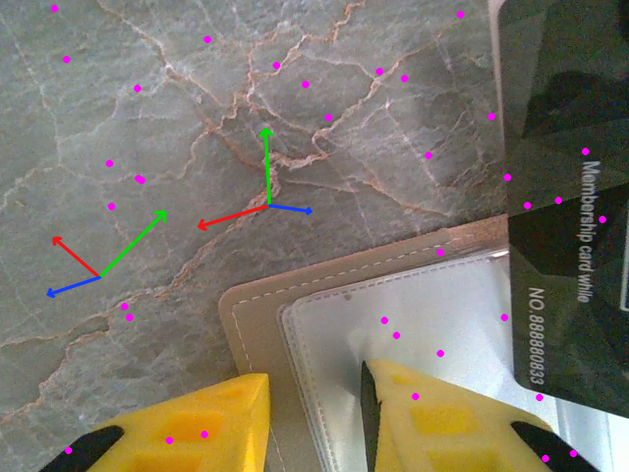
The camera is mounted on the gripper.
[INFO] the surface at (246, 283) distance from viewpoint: 0.094 m
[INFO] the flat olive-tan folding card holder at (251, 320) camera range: 0.096 m
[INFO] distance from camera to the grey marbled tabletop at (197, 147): 0.086 m
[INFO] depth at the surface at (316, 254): 0.094 m
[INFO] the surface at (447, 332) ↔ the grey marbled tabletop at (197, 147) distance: 0.075 m
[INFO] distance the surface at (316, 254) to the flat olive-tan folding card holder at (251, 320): 0.023 m
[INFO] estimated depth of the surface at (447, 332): 0.097 m
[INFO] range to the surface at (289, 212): 0.091 m
